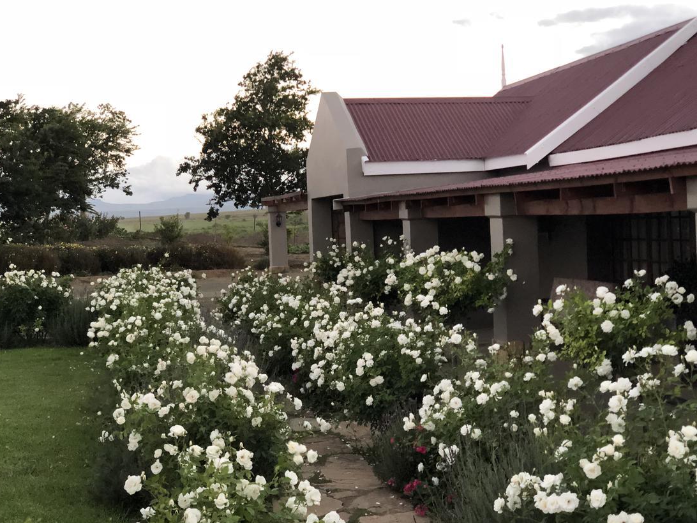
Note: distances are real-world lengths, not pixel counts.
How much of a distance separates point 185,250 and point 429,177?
56.6 feet

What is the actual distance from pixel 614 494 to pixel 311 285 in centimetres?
907

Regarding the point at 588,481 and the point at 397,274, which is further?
the point at 397,274

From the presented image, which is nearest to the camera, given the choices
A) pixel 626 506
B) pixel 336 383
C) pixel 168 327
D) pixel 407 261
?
pixel 626 506

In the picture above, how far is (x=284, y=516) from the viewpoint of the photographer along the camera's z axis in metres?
3.38

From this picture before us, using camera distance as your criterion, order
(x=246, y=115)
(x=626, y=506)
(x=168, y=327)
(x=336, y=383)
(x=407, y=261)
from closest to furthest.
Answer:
(x=626, y=506) → (x=336, y=383) → (x=168, y=327) → (x=407, y=261) → (x=246, y=115)

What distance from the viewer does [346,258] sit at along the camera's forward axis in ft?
45.5

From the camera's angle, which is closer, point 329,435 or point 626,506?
point 626,506

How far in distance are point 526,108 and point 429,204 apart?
5643 mm

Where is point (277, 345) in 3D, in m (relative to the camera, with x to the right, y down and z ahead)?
(-0.89, 1.05, 9.96)

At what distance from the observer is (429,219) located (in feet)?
41.3

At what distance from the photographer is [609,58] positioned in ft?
49.1

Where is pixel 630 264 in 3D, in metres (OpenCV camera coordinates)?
(4.08, 0.04, 11.40)

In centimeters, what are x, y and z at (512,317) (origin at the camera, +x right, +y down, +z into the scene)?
(207, 71, 998)

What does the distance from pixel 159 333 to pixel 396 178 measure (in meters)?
8.04

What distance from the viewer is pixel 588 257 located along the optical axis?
11745 mm

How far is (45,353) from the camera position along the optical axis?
1266 cm

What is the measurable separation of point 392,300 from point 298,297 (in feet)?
7.57

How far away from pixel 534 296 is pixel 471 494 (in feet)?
19.5

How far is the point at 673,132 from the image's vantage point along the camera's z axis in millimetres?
9793

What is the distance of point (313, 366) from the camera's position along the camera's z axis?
23.8 ft

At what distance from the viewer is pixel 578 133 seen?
1277 centimetres

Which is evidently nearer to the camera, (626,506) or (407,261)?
(626,506)
